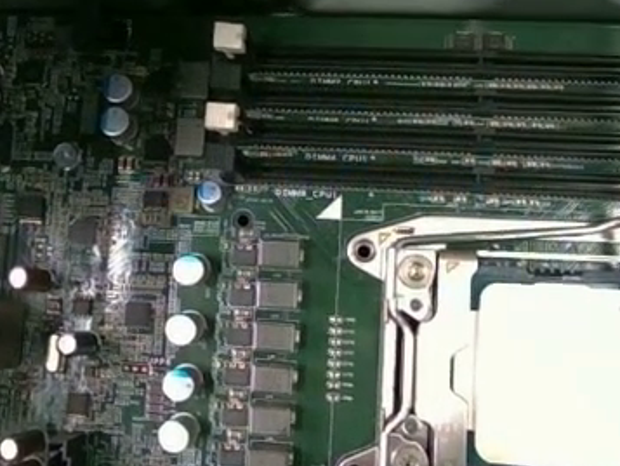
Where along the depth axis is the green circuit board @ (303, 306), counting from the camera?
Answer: 18.2 cm
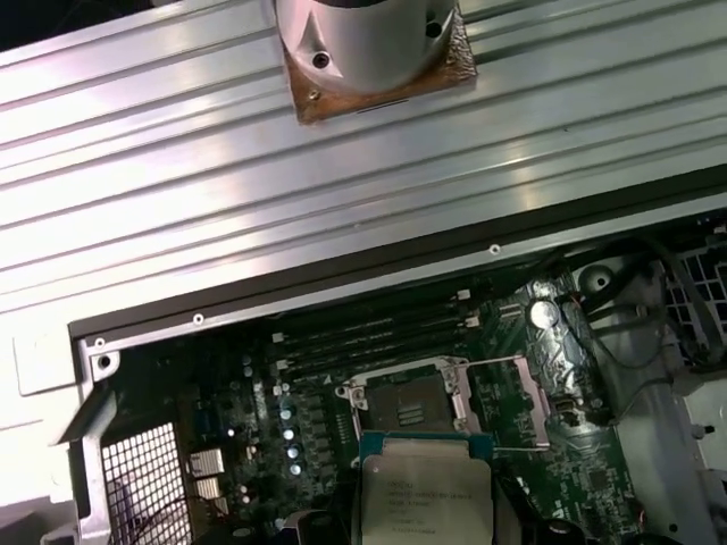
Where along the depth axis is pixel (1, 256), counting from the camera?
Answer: 27.5 cm
